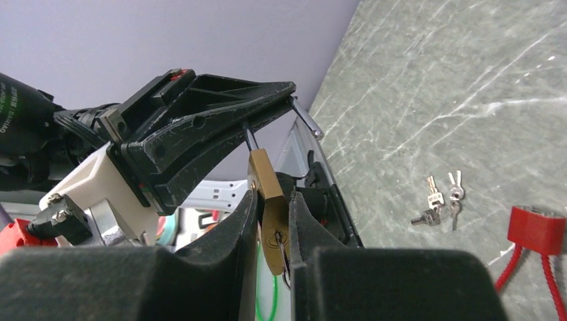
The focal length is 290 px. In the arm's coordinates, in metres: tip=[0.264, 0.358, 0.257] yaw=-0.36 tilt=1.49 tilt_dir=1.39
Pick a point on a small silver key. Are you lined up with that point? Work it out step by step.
Small silver key: pixel (455, 207)
Where the gripper would land if lowered straight down: (542, 236)
Offset right in the image ≈ -0.077 m
Offset up in the image ≈ 0.051 m
Image right, in the arm's axes = (cos(yaw), sin(yaw)) = (cos(-0.36), sin(-0.36)) = (0.936, -0.352)
Image up, in the arm's axes = (-sin(yaw), cos(yaw)) = (0.352, 0.936)
Move = offset right × image right + offset up × image up = -0.077 × (0.936, -0.352) + 0.051 × (0.352, 0.936) = (-0.054, 0.075) m
New position = tip + move = (0.264, 0.358) + (-0.054, 0.075) = (0.210, 0.433) m
Distance to move = √((-0.054)² + 0.075²) = 0.092 m
Lined up (within 0.02 m)? 0.092 ≥ 0.02, so no
